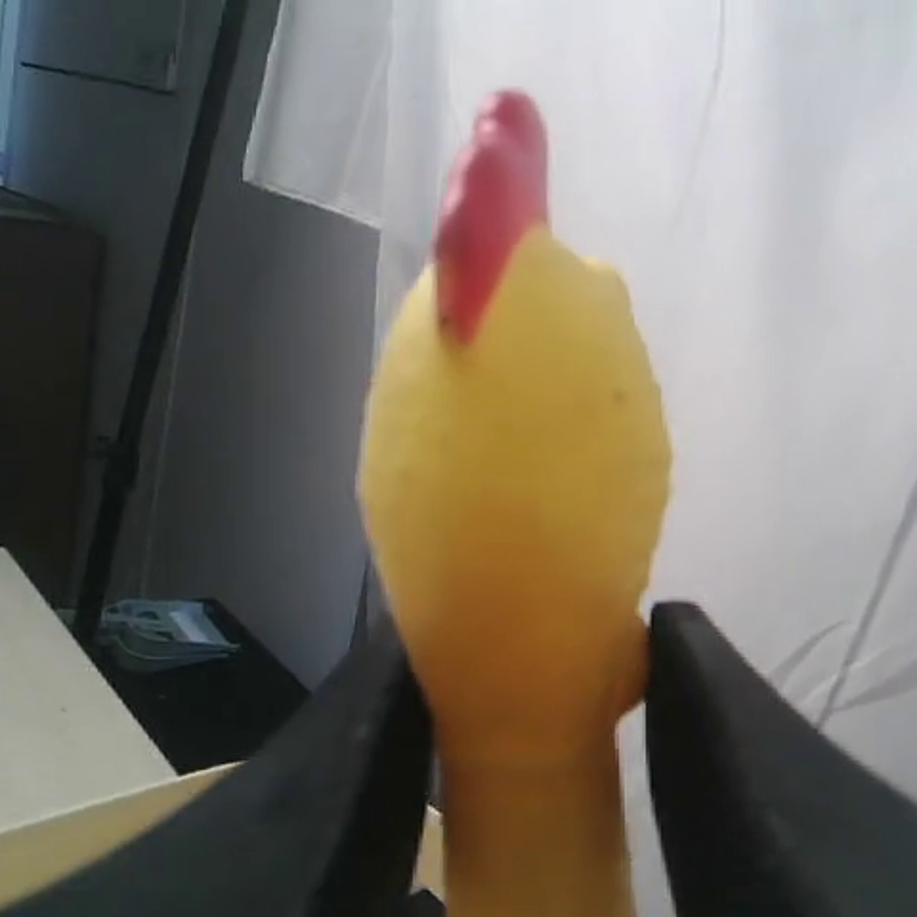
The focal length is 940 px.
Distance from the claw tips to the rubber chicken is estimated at 4.4 centimeters.
